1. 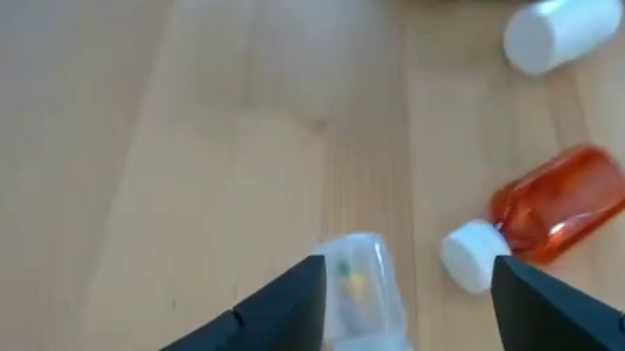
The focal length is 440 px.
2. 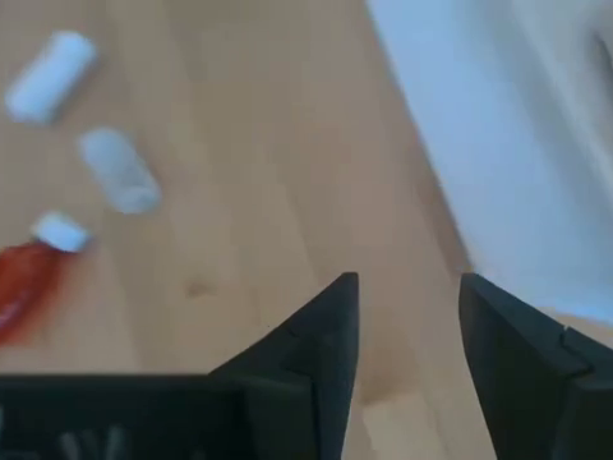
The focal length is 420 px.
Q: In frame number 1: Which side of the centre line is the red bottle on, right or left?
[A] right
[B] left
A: A
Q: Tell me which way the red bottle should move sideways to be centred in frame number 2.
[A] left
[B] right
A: B
